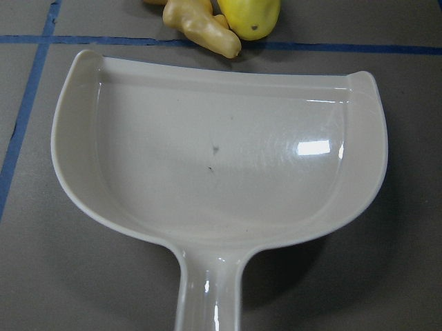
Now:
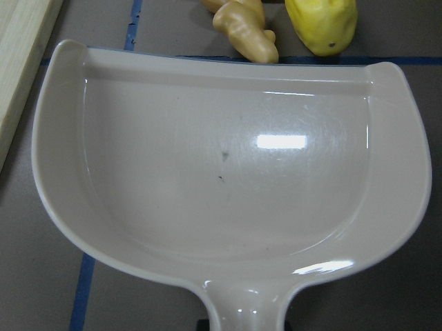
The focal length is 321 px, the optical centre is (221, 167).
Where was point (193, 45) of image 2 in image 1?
[118, 26]
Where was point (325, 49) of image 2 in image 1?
[248, 32]
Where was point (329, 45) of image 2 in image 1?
[251, 28]
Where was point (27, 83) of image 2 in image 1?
out of view
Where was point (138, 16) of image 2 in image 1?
out of view
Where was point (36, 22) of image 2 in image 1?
out of view
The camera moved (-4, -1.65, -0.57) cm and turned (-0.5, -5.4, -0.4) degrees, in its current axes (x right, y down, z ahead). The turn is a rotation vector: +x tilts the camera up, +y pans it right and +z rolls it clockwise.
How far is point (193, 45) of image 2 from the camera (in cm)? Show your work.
Match in image 1: (118, 26)
Lens distortion: small
Corrected for the turn = (118, 26) rotated by (0.5, 5.4, 0.4) degrees = (151, 26)
Disparity in x = 151 - 193 = -42 px
Pixels from centre = 151 - 221 = -70 px
Depth = (focal length * move right - pixels from centre * move ahead) / disparity = (321 * (-4) - (-70) * (-0.57)) / (-42) = (-1284 - 39.9) / (-42) = -1323.9 / (-42) = 31.5 cm
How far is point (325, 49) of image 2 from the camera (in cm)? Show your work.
Match in image 1: (248, 32)
Lens distortion: small
Corrected for the turn = (248, 32) rotated by (0.5, 5.4, 0.4) degrees = (280, 27)
Disparity in x = 280 - 325 = -45 px
Pixels from centre = 280 - 221 = 59 px
Depth = (focal length * move right - pixels from centre * move ahead) / disparity = (321 * (-4) - 59 * (-0.57)) / (-45) = (-1284 - (-33.63)) / (-45) = -1250.37 / (-45) = 27.8 cm
